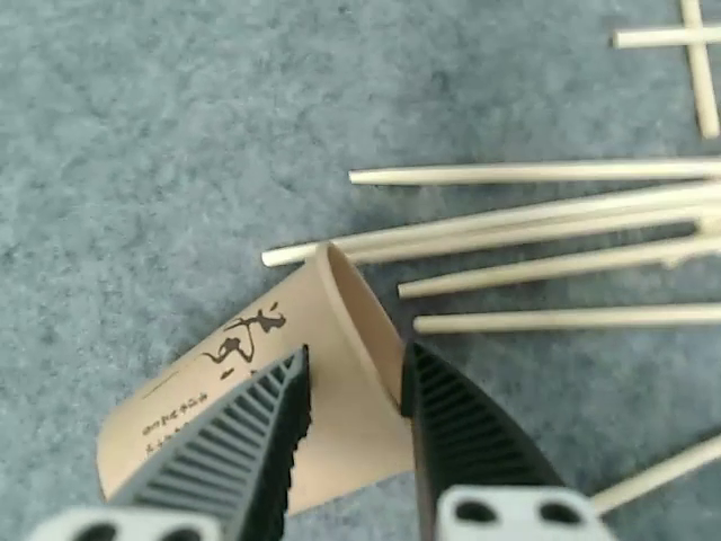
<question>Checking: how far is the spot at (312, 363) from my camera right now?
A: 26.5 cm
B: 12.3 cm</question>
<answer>B</answer>
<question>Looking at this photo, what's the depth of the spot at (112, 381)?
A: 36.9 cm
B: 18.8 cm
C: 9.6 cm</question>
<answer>B</answer>
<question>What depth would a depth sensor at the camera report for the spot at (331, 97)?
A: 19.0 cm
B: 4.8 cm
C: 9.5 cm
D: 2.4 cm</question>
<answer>A</answer>
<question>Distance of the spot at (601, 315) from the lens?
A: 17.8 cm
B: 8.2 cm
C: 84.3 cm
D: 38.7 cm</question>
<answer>A</answer>
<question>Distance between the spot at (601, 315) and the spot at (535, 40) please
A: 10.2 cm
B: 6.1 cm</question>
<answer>A</answer>
